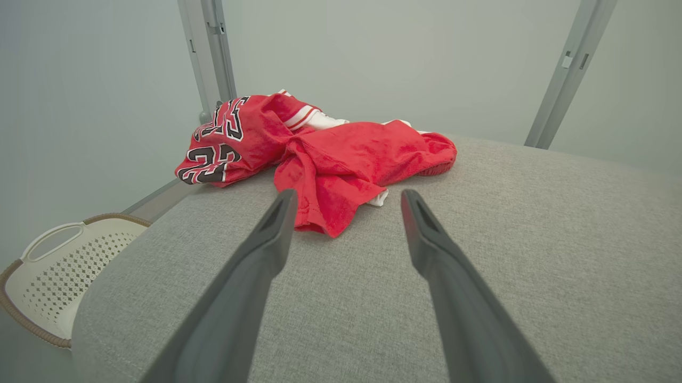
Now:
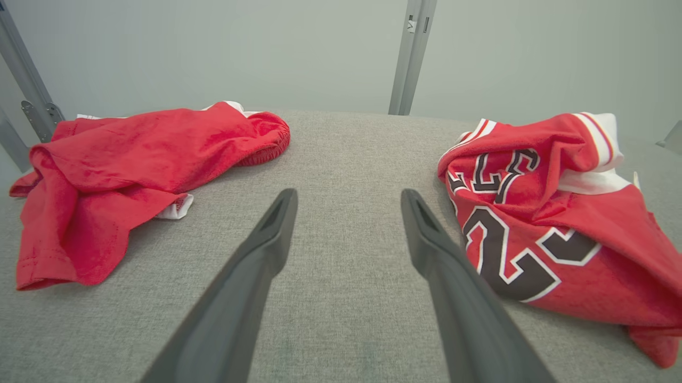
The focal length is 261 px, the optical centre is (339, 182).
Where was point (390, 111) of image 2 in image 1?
[527, 143]
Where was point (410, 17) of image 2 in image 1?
[567, 53]
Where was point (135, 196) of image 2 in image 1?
[351, 182]
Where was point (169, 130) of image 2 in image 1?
[368, 137]
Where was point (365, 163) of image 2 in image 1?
[530, 191]
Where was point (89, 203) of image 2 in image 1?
[323, 181]
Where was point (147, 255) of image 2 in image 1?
[361, 228]
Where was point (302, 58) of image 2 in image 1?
[443, 85]
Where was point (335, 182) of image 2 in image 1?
[504, 203]
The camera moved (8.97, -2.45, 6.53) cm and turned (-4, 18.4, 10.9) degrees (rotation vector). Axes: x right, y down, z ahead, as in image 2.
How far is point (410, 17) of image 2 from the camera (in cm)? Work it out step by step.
Match in image 1: (567, 53)
Lens distortion: too large to triangulate
Estimated depth ≈ 63.3 cm
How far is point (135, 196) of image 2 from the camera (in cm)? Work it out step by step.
Match in image 1: (351, 182)
Lens distortion: small
Corrected for the turn = (351, 182) rotated by (4, -18.4, -10.9) degrees = (264, 169)
Parallax in x = 264 - 135 = 129 px
Pixels from centre = 264 - 339 = -75 px
Depth = (focal length · move right - pixels from centre · move ahead) / parallax = (261 · 8.97 - (-75) · 6.53) / 129 = (2341.17 - (-489.75)) / 129 = 2830.92 / 129 = 21.9 cm
